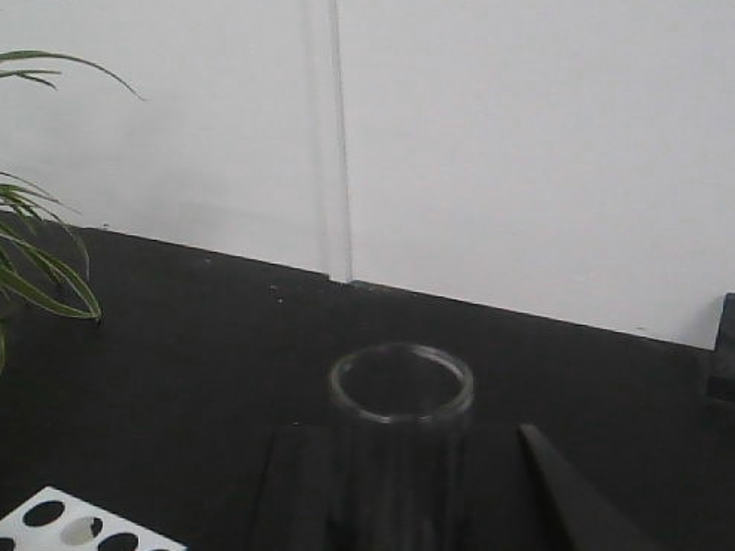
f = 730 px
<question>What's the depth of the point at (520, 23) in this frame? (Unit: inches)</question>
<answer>27.9 inches</answer>
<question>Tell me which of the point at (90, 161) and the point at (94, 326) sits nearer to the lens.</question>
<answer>The point at (94, 326)</answer>
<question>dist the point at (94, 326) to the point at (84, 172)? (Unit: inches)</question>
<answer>12.9 inches</answer>
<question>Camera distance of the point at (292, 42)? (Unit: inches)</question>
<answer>32.9 inches</answer>
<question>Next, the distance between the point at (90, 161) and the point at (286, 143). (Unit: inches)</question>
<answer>13.6 inches</answer>
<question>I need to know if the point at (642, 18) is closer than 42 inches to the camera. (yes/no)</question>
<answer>Yes</answer>
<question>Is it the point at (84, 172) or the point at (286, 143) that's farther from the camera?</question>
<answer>The point at (84, 172)</answer>
